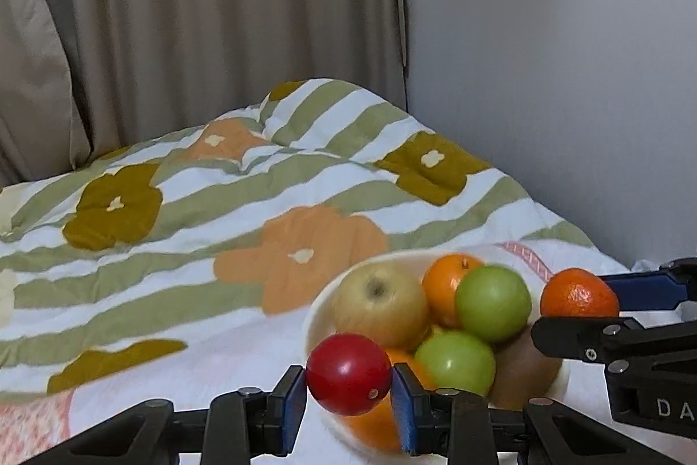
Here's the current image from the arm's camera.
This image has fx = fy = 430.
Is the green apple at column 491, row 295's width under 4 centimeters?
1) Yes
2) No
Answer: 2
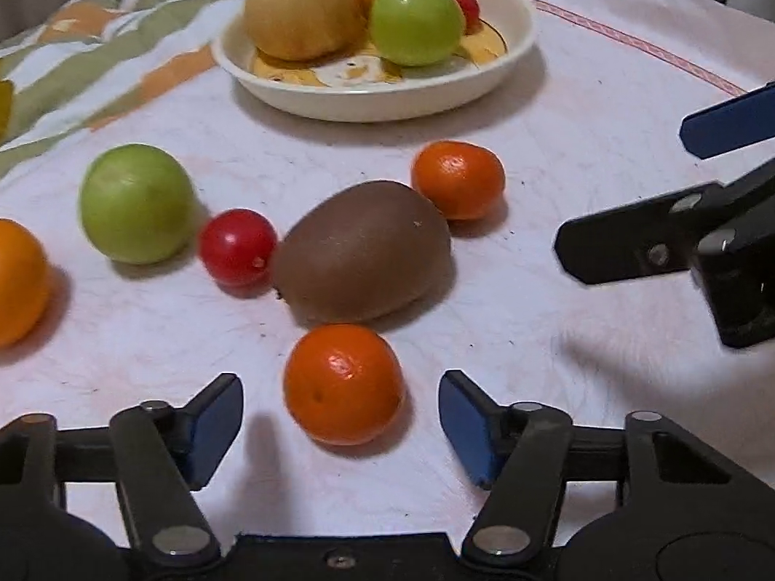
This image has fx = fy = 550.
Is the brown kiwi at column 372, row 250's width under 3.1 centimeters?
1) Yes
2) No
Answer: 2
